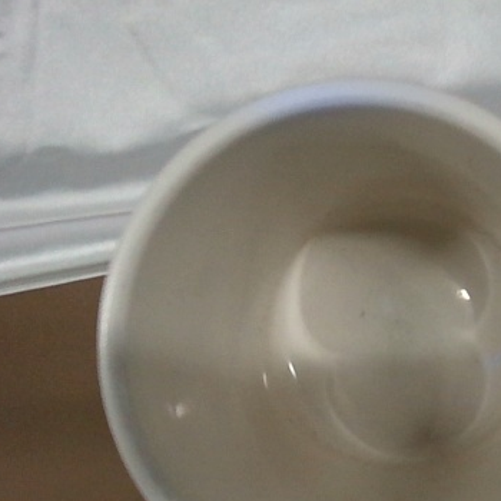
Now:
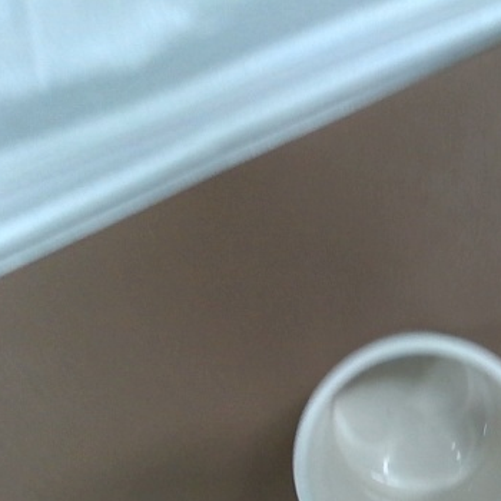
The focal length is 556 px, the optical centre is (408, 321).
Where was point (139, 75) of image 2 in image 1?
[120, 155]
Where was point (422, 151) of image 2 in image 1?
hidden
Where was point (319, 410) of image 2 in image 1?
moved
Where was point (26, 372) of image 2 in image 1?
out of view
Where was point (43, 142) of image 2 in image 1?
[20, 196]
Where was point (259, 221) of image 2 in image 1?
hidden
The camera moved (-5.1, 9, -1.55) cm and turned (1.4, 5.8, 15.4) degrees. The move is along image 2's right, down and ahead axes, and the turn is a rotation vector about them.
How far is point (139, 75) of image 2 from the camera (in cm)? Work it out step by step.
In image 1: (120, 155)
Lens distortion: small
With the camera's turn undone = (120, 155) rotated by (-1.4, -5.8, -15.4) degrees = (12, 254)
Disparity in y = 254 - 75 = 179 px
Pixels from centre = 254 - 321 = -67 px
Depth = (focal length × move down - pixels from centre × move ahead) / disparity = (556 × 9 - (-67) × (-1.55)) / 179 = (5004 - 103.85) / 179 = 4900.15 / 179 = 27.4 cm
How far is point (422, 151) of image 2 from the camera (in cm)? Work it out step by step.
In image 1: hidden, so can't triangulate
Depth by eye ≈ 28.1 cm
